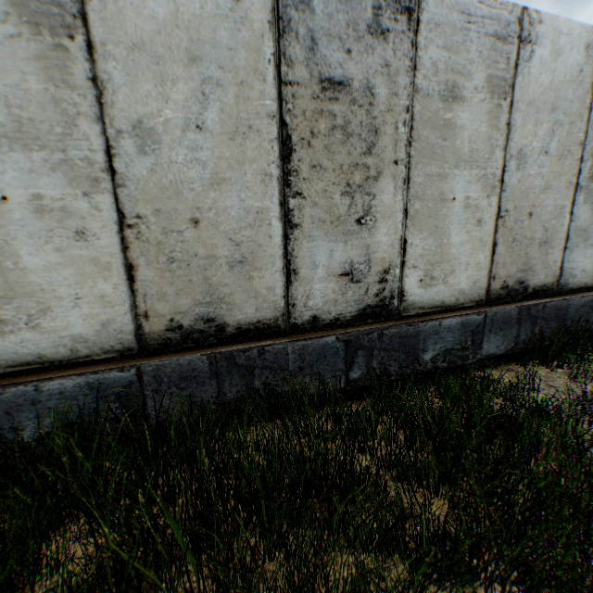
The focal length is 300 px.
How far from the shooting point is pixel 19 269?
201cm

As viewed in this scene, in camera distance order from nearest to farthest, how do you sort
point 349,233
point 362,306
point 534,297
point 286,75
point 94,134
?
point 94,134 < point 286,75 < point 349,233 < point 362,306 < point 534,297

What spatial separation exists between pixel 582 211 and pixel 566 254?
544mm

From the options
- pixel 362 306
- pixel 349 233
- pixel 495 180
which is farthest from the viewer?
pixel 495 180

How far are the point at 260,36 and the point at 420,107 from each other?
150 centimetres

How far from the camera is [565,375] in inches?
141

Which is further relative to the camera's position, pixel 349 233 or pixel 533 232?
pixel 533 232

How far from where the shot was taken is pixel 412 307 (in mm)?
3178

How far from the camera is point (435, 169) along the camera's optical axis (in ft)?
9.51

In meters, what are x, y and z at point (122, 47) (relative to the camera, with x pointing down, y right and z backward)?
(-1.62, -1.13, -1.93)

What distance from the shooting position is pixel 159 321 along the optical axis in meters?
2.38

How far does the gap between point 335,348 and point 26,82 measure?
9.73 feet

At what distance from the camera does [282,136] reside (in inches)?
93.4

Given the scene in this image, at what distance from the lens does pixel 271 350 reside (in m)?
2.71

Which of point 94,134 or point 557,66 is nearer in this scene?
point 94,134

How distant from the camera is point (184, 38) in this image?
2.03 m

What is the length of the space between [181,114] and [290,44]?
39.3 inches

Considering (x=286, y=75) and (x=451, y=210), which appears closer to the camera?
(x=286, y=75)

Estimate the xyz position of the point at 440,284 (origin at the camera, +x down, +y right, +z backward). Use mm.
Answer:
(-126, 1573, -3236)

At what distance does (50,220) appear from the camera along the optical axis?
6.59 ft

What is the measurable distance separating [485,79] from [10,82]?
12.4 ft

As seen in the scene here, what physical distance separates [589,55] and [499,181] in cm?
169

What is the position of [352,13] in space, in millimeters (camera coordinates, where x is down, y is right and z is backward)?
(-2234, 442, -2340)
